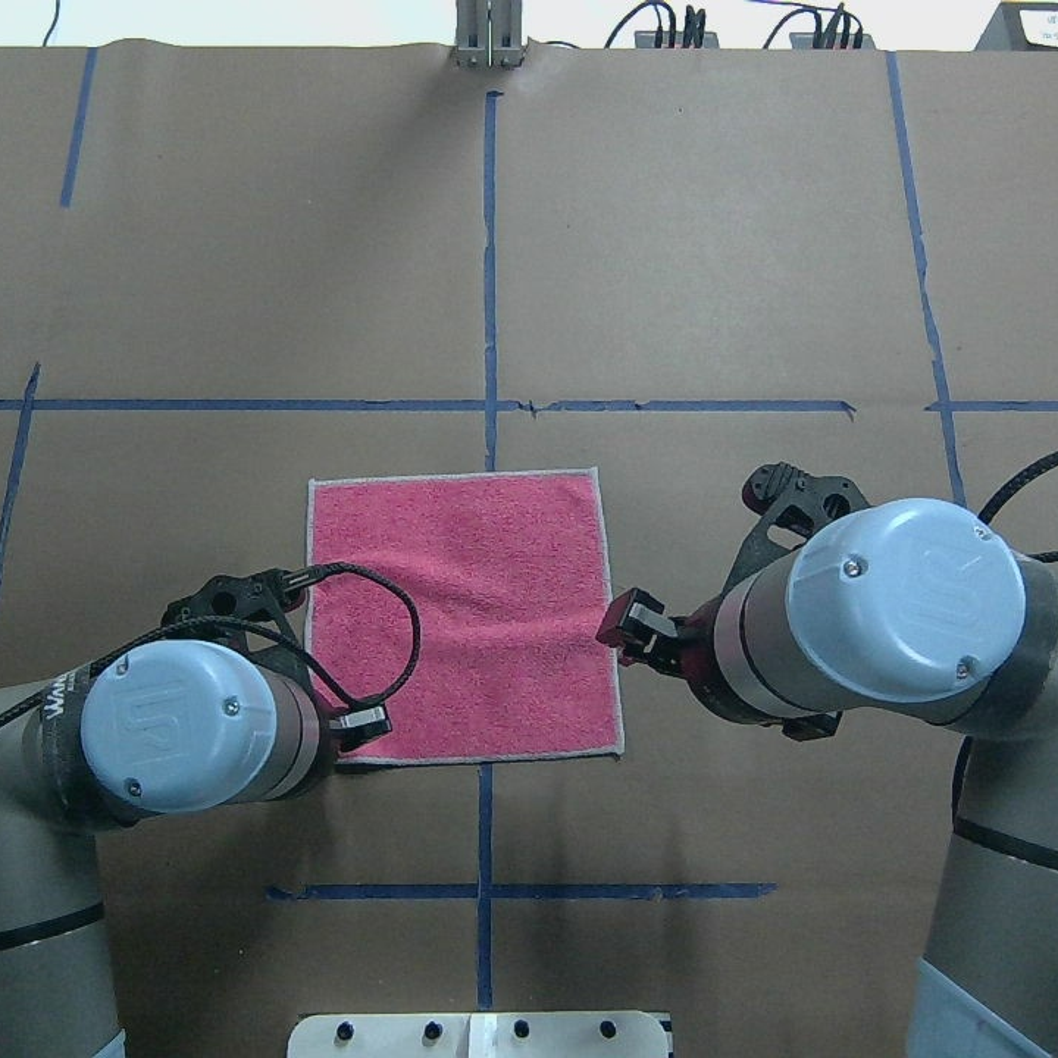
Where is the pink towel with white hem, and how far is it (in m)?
(466, 603), 0.829 m
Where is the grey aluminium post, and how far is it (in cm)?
(488, 33), 98.9 cm
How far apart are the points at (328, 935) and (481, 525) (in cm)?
33.3
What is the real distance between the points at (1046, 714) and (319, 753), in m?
0.386
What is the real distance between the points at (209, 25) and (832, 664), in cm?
112.1
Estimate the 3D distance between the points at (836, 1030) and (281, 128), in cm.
91.6
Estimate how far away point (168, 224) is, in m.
0.965
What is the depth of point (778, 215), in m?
0.974
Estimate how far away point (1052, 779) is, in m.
0.402
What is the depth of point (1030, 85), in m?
1.028
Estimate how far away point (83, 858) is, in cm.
49.0
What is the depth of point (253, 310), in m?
0.932
